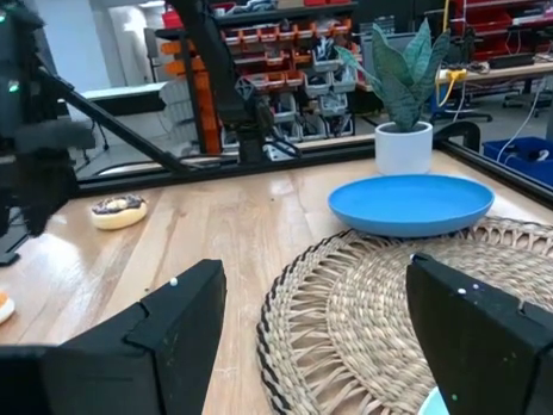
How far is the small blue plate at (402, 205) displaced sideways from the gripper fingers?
Right by 15.3 cm
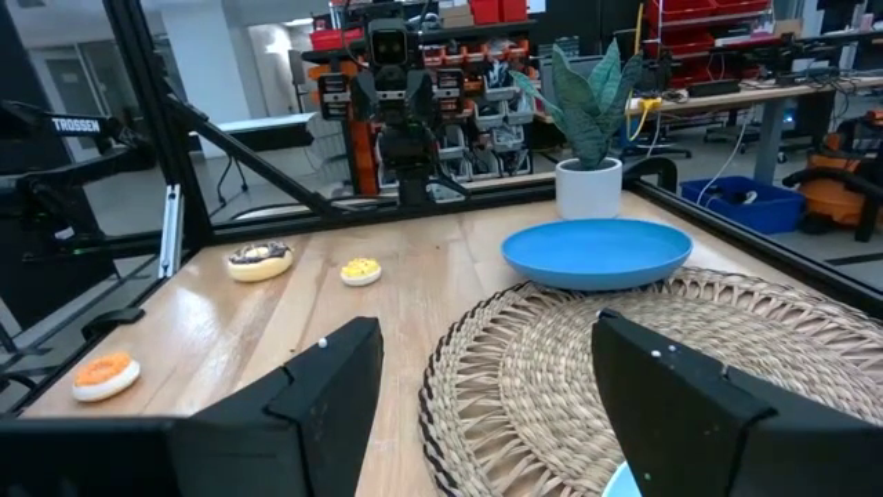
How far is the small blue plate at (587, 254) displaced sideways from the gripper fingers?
Right by 15.4 cm
